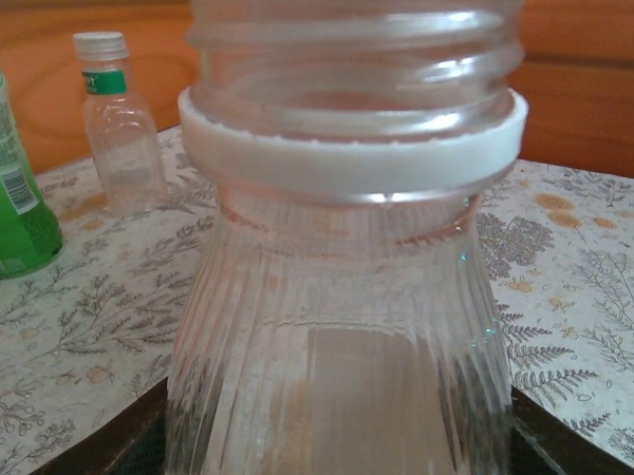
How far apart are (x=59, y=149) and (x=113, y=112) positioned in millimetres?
262

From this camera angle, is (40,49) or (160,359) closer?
(160,359)

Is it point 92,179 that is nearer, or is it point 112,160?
point 112,160

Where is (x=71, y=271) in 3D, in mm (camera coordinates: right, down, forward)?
(-197, 28, 332)

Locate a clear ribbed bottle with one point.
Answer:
(339, 330)

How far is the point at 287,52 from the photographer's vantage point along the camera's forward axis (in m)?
0.240

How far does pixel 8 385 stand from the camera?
23.9cm

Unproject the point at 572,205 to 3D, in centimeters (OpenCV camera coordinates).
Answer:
(27.6, -3.5, 43.8)

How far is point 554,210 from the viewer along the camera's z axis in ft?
1.405

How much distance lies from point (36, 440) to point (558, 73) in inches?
25.45

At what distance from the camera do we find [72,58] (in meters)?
0.547

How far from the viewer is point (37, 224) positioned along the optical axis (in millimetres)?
323

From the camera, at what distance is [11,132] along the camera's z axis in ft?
0.976

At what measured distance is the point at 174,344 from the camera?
0.264 m

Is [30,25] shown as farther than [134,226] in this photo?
Yes

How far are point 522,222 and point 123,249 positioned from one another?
37.7 cm

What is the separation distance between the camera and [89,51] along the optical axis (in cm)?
34.1

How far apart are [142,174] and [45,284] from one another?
13.4cm
